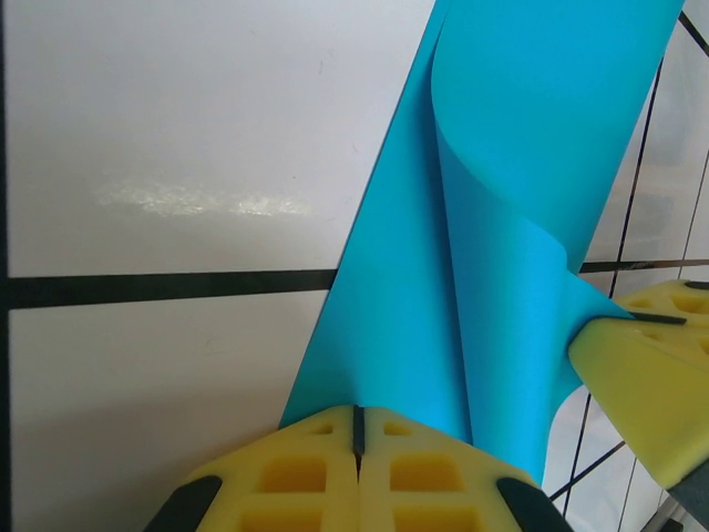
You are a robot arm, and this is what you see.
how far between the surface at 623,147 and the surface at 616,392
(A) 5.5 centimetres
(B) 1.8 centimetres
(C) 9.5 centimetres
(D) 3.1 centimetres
C
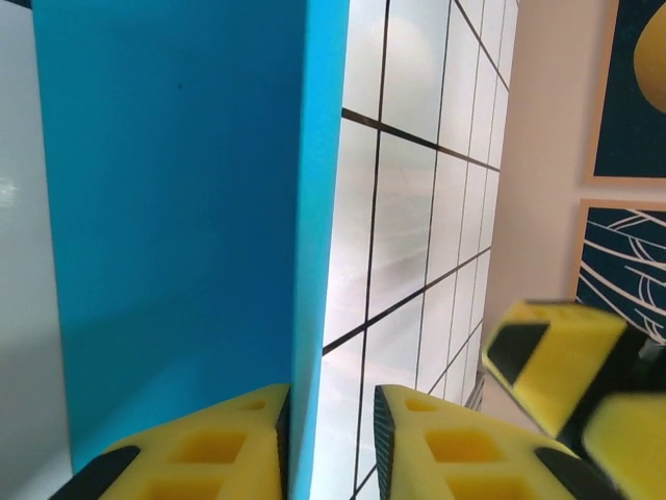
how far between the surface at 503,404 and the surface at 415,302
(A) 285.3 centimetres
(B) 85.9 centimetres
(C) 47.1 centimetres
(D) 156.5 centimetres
C
